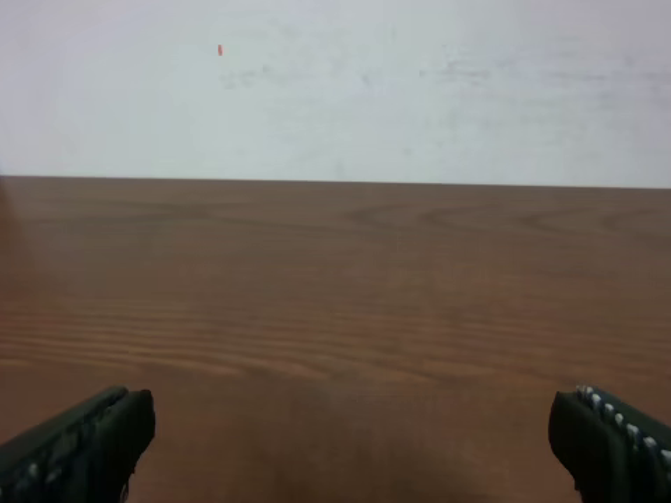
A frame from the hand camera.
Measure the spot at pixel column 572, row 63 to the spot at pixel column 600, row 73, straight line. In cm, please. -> Approximately 3.6 centimetres.
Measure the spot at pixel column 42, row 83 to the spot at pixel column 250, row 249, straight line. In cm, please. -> Approximately 37.4 centimetres.
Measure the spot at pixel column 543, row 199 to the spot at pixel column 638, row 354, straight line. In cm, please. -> Approximately 26.8 centimetres.
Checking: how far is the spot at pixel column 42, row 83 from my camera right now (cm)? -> Close to 58.7 centimetres.
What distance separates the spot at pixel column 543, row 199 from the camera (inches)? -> That's 21.8 inches.
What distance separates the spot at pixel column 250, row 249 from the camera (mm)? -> That's 470 millimetres.
